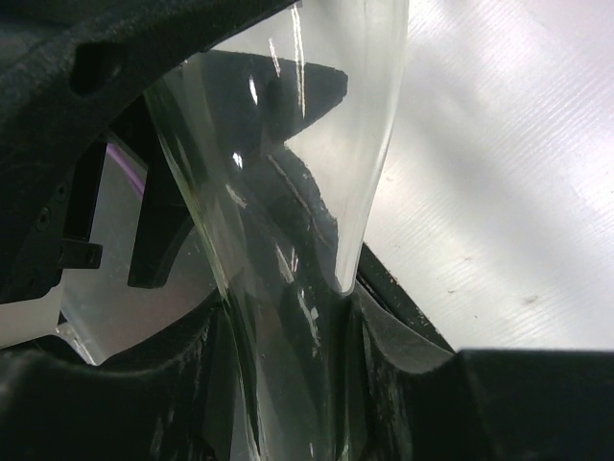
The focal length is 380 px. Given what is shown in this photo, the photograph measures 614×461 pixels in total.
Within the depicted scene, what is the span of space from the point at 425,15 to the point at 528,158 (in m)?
0.15

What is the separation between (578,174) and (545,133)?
0.133 feet

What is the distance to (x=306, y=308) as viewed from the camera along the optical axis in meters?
0.12

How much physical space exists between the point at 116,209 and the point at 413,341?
571 millimetres

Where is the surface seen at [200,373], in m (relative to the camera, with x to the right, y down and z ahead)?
(-0.021, 0.027, 0.073)

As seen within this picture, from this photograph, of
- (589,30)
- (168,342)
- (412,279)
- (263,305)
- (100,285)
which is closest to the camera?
(168,342)

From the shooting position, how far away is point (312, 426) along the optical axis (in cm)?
12.7

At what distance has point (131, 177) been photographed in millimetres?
524

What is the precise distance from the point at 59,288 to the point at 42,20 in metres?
0.10

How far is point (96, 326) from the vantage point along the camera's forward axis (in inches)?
25.15

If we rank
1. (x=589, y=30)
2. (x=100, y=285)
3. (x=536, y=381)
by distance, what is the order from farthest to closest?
(x=100, y=285), (x=589, y=30), (x=536, y=381)

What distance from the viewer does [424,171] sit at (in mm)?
349

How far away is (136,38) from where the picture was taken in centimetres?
5.4

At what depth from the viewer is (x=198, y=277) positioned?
0.51m

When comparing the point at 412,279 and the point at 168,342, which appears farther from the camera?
the point at 412,279

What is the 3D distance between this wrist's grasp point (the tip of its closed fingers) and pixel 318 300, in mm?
27

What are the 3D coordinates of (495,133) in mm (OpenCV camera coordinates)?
(157, -84, 316)

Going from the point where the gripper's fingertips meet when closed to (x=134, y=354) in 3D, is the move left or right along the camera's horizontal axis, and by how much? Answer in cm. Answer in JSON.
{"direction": "left", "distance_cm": 2.9}

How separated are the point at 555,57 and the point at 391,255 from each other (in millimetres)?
213

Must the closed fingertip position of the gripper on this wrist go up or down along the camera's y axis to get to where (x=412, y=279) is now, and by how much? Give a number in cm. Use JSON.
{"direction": "down", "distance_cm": 2.7}

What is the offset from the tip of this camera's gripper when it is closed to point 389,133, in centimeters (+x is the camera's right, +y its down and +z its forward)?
(8.1, -11.4, 20.7)

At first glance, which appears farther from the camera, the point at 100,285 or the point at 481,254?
the point at 100,285

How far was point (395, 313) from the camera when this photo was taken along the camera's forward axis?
15.44 inches

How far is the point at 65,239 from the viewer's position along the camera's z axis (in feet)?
0.38

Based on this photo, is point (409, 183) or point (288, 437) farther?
point (409, 183)

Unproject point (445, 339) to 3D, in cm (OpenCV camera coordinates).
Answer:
(13.4, 10.5, 36.9)

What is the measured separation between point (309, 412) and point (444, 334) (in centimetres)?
28.0
